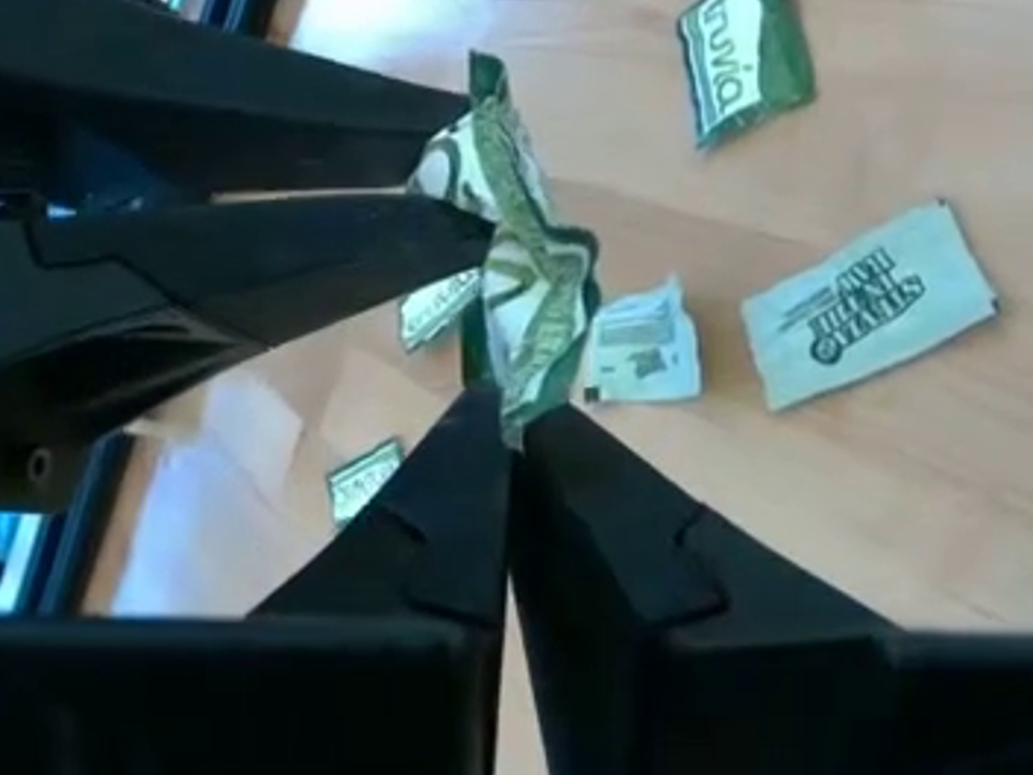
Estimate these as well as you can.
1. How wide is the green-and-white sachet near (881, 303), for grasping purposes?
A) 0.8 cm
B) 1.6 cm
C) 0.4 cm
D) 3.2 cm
D) 3.2 cm
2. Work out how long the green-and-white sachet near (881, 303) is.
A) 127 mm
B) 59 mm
B) 59 mm
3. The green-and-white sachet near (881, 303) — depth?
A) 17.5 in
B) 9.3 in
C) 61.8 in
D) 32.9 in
B) 9.3 in
